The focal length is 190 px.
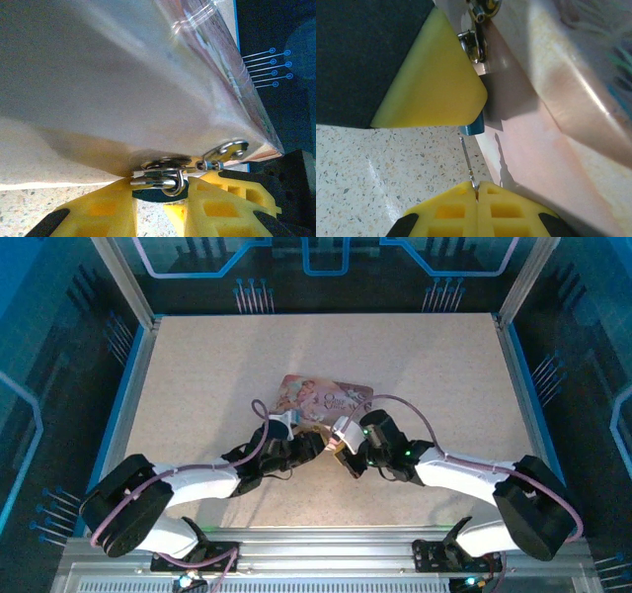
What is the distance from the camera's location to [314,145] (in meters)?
0.55

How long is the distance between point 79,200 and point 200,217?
0.139 feet

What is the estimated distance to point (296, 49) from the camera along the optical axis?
578mm

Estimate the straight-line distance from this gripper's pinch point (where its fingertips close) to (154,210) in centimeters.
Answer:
15.0

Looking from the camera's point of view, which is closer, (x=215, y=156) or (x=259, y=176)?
(x=215, y=156)

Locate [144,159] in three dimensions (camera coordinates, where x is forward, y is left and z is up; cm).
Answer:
(7.6, 0.5, -1.6)

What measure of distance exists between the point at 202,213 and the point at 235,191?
2.93 inches

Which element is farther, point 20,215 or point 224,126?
point 20,215

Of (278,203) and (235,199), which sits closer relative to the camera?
(235,199)

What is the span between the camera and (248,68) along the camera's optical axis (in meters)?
0.66

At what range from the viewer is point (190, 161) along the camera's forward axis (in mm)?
84

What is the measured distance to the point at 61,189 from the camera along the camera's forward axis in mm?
141

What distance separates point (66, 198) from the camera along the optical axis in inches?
5.66

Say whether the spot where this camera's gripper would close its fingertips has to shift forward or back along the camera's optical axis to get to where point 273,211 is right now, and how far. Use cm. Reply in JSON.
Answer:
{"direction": "forward", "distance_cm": 1.8}

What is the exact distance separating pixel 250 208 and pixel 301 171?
9.2 cm

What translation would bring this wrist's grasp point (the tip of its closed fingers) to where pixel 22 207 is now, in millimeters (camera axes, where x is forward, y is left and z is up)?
(28, 88, -22)

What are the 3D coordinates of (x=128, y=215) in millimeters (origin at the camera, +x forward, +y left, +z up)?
(68, 11, -35)

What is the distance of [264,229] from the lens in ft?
0.17

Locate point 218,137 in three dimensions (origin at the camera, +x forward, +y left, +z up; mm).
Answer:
(72, -23, -7)

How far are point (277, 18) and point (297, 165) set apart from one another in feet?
2.17

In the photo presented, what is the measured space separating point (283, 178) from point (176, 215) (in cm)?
8.5

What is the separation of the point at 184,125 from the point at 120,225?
0.119ft

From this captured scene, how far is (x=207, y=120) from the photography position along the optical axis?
0.199 feet

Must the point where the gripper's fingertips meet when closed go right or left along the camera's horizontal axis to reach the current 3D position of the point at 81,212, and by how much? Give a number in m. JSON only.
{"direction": "left", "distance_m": 0.026}

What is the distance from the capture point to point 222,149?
81 mm

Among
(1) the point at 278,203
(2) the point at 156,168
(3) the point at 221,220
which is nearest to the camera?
(3) the point at 221,220

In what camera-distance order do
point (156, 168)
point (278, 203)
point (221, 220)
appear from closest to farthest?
point (221, 220) → point (156, 168) → point (278, 203)
